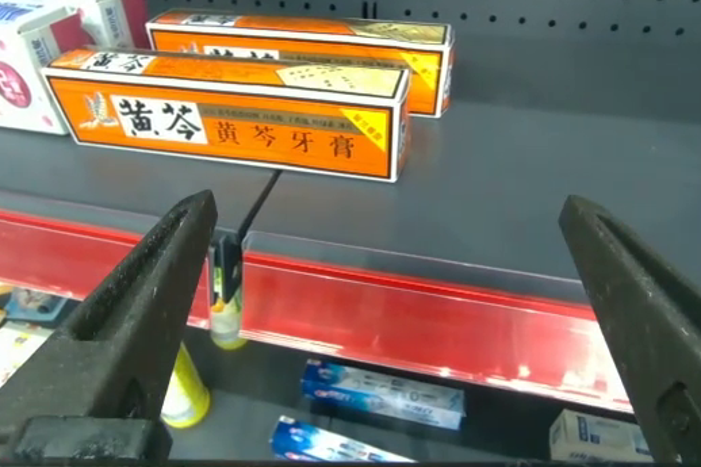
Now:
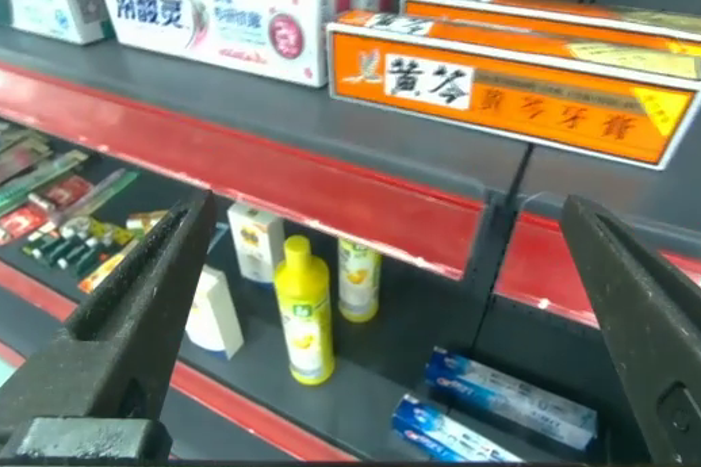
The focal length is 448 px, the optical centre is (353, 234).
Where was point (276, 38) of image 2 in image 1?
[0, 86]
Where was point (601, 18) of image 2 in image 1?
[337, 34]
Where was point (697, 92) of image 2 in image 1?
[393, 109]
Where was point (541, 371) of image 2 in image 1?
hidden
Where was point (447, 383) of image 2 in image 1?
[325, 394]
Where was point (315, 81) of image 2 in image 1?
[59, 128]
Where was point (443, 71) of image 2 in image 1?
[170, 108]
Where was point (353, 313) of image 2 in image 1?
[226, 341]
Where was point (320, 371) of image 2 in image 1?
[191, 412]
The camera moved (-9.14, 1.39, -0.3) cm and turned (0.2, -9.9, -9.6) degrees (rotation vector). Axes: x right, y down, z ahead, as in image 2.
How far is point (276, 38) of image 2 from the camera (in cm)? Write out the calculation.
Match in image 1: (0, 86)
Lens distortion: small
With the camera's turn undone = (0, 86) rotated by (-0.2, 9.9, 9.6) degrees = (137, 58)
Parallax in x = 137 - 276 = -139 px
Pixels from centre = 137 - 353 = -216 px
Depth = (focal length × move right - pixels from centre × move ahead) / parallax = (448 × (-9.14) - (-216) × (-0.3)) / (-139) = (-4094.72 - 64.8) / (-139) = -4159.52 / (-139) = 29.9 cm
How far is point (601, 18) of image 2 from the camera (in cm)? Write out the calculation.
Match in image 1: (337, 34)
Lens distortion: small
With the camera's turn undone = (337, 34) rotated by (-0.2, 9.9, 9.6) degrees = (449, 39)
Parallax in x = 449 - 601 = -152 px
Pixels from centre = 449 - 353 = 96 px
Depth = (focal length × move right - pixels from centre × move ahead) / parallax = (448 × (-9.14) - 96 × (-0.3)) / (-152) = (-4094.72 - (-28.8)) / (-152) = -4065.92 / (-152) = 26.7 cm
